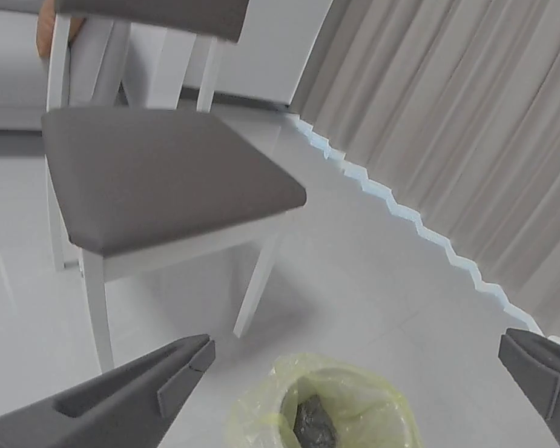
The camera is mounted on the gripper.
<question>Which is closest to the camera between point (367, 292) and point (398, 414)?</question>
<answer>Point (398, 414).</answer>
<question>does the camera sit more than 300 cm from point (431, 91)</question>
<answer>No.</answer>
<question>Can you tell if point (281, 135) is more than 500 cm away from the camera?</question>
<answer>No.</answer>
<question>Can you tell how far point (368, 39) is from the camera (centimetres)?</question>
<answer>About 168.8 cm.</answer>
<question>Estimate the true distance between point (398, 414) and point (367, 292). I need it in centimetres.</question>
<answer>About 61.5 cm.</answer>
<question>Could you estimate how far point (326, 269) is from the camera (centimetres)?</question>
<answer>About 110.2 cm.</answer>
<question>Estimate how far from the lens point (395, 399) is. I need it in centimetres.</question>
<answer>About 48.5 cm.</answer>
